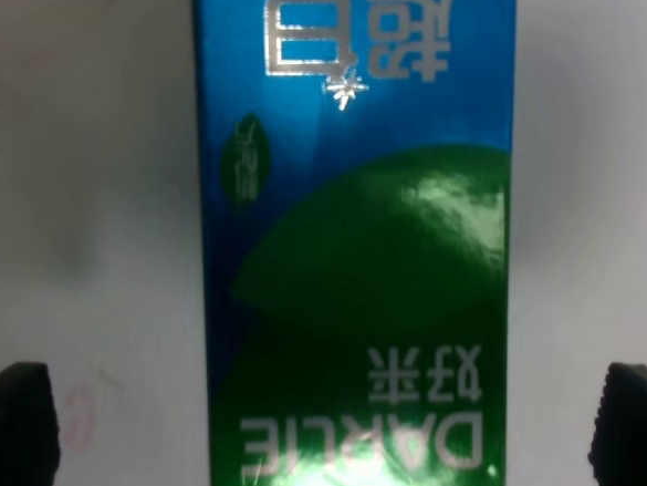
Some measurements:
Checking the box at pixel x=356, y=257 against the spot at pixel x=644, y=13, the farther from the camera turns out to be the spot at pixel x=644, y=13.
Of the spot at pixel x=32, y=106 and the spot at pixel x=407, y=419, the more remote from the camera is the spot at pixel x=32, y=106.
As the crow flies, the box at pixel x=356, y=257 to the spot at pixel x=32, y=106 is 9cm.
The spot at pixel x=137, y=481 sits 17cm from the camera.
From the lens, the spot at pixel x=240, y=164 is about 11cm away.
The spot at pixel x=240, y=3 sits 11cm from the camera.
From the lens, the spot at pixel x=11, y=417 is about 10cm away.
